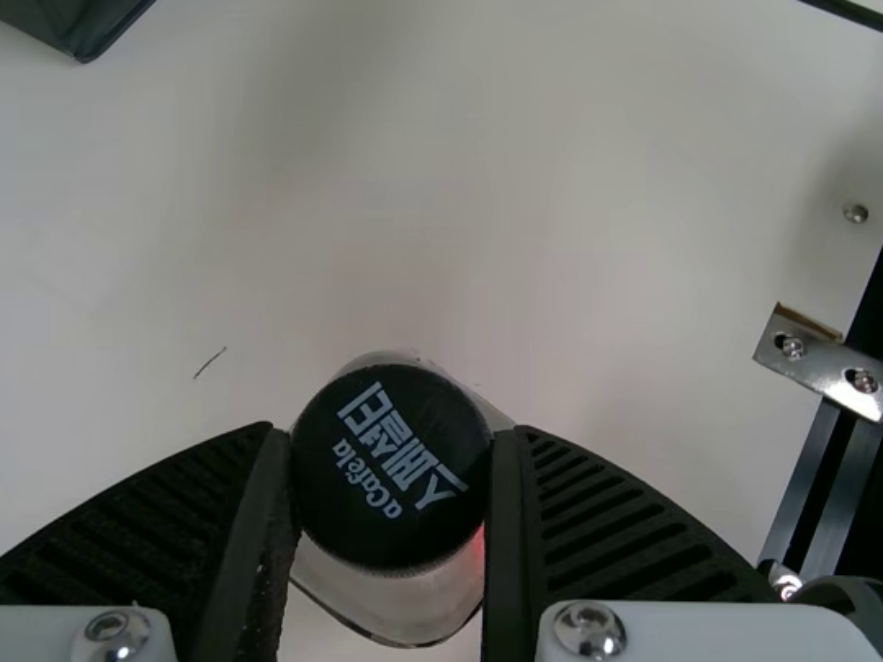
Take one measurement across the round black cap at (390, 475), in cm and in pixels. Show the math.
Actual size: about 4.0 cm
Edges: (390, 365), (390, 572)
Size in the image = 572 - 365 = 207 px
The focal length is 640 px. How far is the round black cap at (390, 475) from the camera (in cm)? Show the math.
Depth = focal length * actual size / size in the image = 640 * 4.0 / 207 = 12.4 cm
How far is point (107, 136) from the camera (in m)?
0.367
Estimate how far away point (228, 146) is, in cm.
36.7
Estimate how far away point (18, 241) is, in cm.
34.3
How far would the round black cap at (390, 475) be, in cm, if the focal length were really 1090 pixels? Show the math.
Depth = focal length * actual size / size in the image = 1090 * 4.0 / 207 = 21.1 cm
